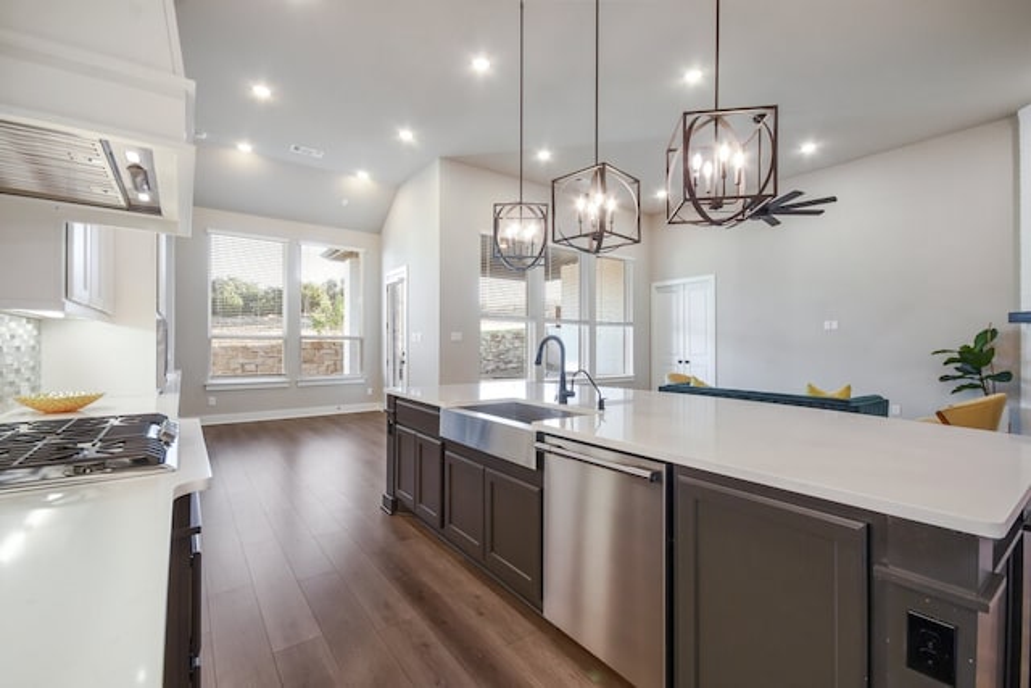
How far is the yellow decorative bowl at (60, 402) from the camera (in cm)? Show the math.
Edge pixels: (16, 400), (101, 397)
Real size ≈ 35.3 cm
Size in pixels = √((101 - 16)² + (400 - 397)²) = 85 px
Focal length ≈ 450 px
Distance = focal length · real size / size in pixels = 450 · 35.3 / 85 = 186.9 cm
